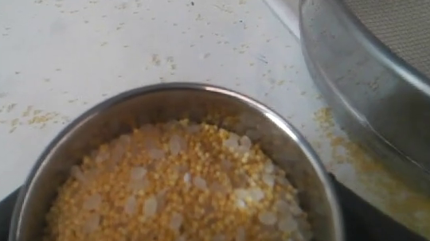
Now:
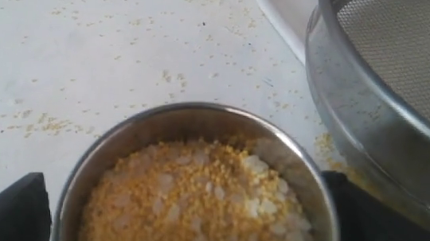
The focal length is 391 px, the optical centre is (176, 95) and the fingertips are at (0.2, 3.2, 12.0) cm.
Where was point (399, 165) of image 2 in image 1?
[404, 135]
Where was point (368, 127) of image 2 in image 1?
[368, 98]
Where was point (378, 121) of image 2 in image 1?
[378, 91]
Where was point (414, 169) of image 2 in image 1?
[420, 138]
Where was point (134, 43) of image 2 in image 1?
[120, 28]
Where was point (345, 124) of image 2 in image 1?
[345, 96]
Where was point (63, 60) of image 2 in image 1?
[47, 49]
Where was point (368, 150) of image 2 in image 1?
[370, 122]
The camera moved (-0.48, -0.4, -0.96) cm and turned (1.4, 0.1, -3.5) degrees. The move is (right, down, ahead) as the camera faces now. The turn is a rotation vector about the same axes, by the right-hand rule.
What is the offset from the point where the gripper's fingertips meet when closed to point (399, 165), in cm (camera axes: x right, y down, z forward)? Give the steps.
In image 1: (404, 135)
Lens distortion: small
Corrected for the turn = (404, 135) rotated by (-1.4, -0.1, 3.5) degrees = (401, 159)
Disparity in y = 159 - 165 = -6 px, too small to triangulate
Estimated depth ~ 14.2 cm
Right of the camera = (x - centre x) * depth / focal length = (399 - 176) * 14.2 / 391 = 8.1 cm
Down from the camera = (y - centre y) * depth / focal length = (165 - 95) * 14.2 / 391 = 2.5 cm
From the fingertips = (right, down, depth) - fingertips = (8.1, 2.5, 14.2) - (0.2, 3.2, 12.0) = (7.9, -0.7, 2.2) cm
Between the fingers? no
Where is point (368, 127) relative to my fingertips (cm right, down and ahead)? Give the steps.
In image 1: (368, 98)
Lens distortion: small
Corrected for the turn = (368, 98) rotated by (-1.4, -0.1, 3.5) degrees = (366, 119)
Disparity in y = 119 - 127 = -8 px, too small to triangulate
Estimated depth ~ 15.0 cm
Right of the camera = (x - centre x) * depth / focal length = (368 - 176) * 15.0 / 391 = 7.4 cm
Down from the camera = (y - centre y) * depth / focal length = (127 - 95) * 15.0 / 391 = 1.2 cm
From the fingertips = (right, down, depth) - fingertips = (7.4, 1.2, 15.0) - (0.2, 3.2, 12.0) = (7.2, -2.0, 3.0) cm
Between the fingers? no
